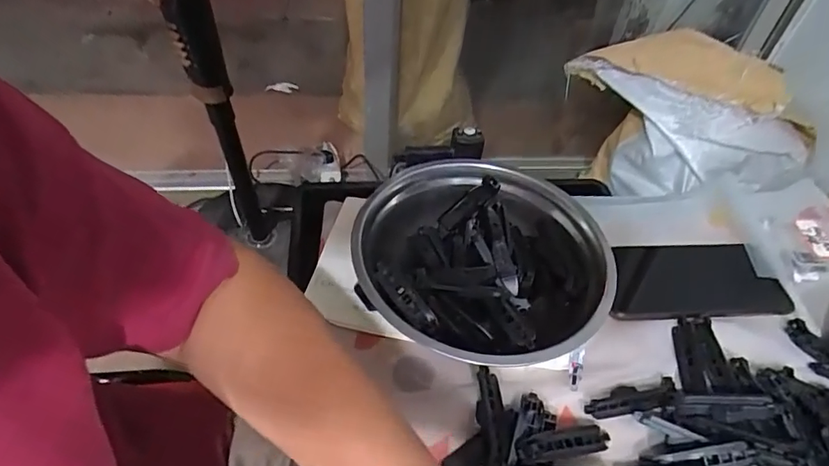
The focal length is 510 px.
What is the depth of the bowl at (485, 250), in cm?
42.9
